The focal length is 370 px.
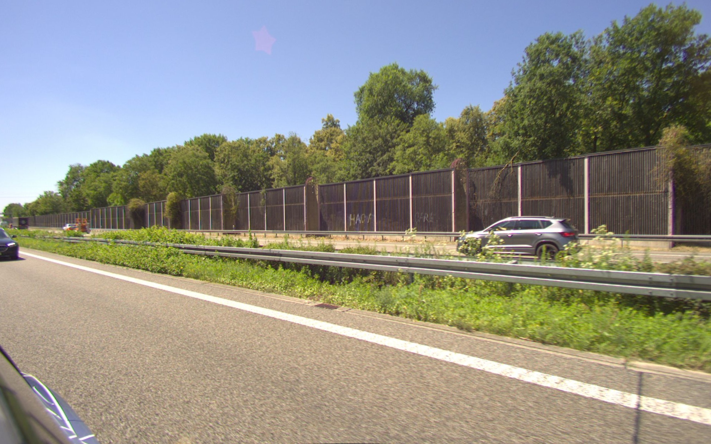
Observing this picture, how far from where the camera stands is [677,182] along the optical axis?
19.5m

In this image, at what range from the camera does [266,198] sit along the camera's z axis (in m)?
43.3

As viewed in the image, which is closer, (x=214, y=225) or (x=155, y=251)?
(x=155, y=251)

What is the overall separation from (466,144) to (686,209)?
27447mm

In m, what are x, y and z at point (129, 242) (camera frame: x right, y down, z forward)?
(-8.67, 0.85, 14.51)

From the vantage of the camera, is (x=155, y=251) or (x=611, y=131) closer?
(x=155, y=251)

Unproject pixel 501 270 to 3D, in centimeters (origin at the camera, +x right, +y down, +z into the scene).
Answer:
(256, 82, 624)

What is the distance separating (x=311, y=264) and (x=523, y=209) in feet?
66.9

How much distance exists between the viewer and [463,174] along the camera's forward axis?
2822 cm

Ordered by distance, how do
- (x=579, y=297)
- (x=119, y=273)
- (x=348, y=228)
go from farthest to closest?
(x=348, y=228) → (x=119, y=273) → (x=579, y=297)

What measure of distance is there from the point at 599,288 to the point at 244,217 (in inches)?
1792

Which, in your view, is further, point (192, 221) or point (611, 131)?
point (192, 221)

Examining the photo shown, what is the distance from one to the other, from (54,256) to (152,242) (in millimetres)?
7993

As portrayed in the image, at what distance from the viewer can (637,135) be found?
855 inches

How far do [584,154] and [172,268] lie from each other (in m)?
26.9

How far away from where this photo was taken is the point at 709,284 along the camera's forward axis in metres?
4.58

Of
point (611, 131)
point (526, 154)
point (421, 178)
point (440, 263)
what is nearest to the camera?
point (440, 263)

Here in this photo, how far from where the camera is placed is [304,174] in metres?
44.0

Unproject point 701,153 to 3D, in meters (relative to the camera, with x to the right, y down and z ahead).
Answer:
(18.58, -3.44, 19.52)

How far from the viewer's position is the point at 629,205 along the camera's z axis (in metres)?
20.8

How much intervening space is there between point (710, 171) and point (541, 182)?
7974mm

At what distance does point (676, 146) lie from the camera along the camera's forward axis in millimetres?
19158

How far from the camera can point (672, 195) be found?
1934 centimetres
